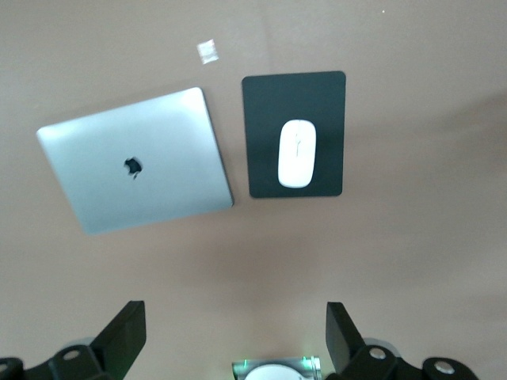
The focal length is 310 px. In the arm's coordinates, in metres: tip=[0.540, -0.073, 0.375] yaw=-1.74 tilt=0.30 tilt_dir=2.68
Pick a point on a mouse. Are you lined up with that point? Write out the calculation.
Mouse: at (297, 153)
Spot straight below the gripper: (269, 146)
Offset right in the image ~ 0.048 m
Offset up in the image ~ -0.009 m
Image right, in the arm's axes = (cos(yaw), sin(yaw)) = (cos(-1.74), sin(-1.74)) = (-0.168, -0.986)
Image up, in the arm's axes = (-sin(yaw), cos(yaw)) = (0.986, -0.168)
Move = offset right * image right + offset up * image up = 0.048 * (-0.168, -0.986) + (-0.009) * (0.986, -0.168) = (-0.017, -0.046) m
Goal = tip + move = (0.540, -0.073) + (-0.017, -0.046) = (0.523, -0.119) m
Distance to move = sqrt((-0.017)**2 + (-0.046)**2) = 0.049 m
Lined up (within 0.02 m)? 0.049 >= 0.02, so no
